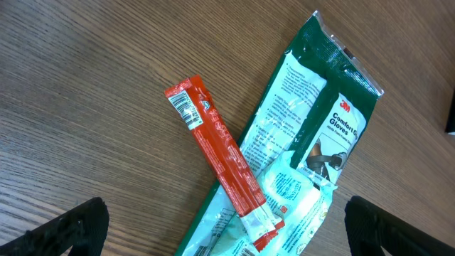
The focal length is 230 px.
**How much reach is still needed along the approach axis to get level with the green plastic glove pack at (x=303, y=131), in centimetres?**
It's 13.5 cm.

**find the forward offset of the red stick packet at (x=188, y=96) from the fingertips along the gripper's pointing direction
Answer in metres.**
Approx. 0.113 m.

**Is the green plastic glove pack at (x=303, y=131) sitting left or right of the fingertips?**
It's right for the green plastic glove pack at (x=303, y=131).

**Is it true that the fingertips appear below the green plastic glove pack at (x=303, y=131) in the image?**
Yes.

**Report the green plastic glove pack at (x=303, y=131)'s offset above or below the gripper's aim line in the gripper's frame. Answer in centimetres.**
The up/down offset of the green plastic glove pack at (x=303, y=131) from the tool axis, in the end effector's frame, is 3.1 cm down.

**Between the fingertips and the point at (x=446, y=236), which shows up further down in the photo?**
In the photo, the point at (x=446, y=236) appears further down.

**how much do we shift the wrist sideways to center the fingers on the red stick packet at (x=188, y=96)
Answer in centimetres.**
Maybe 3.2 cm left.

